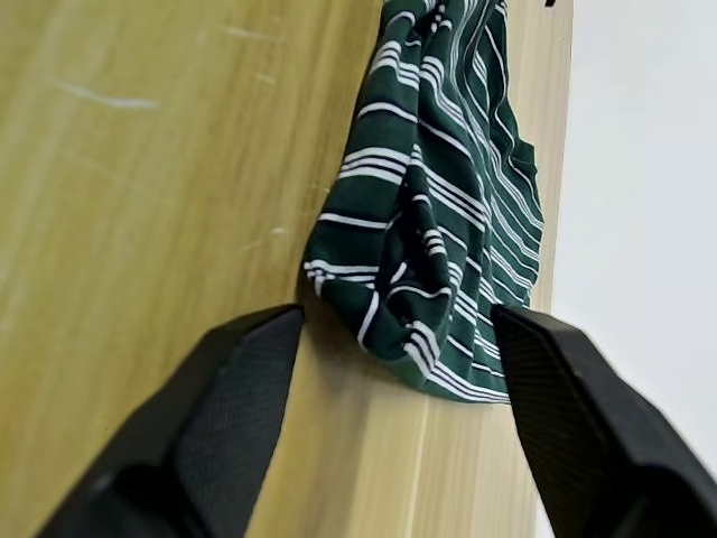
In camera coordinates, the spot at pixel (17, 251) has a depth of 6.6 cm.
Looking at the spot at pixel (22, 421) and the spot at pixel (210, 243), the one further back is the spot at pixel (210, 243).
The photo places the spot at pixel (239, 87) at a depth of 9.9 cm.
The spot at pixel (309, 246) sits 11.3 cm from the camera.
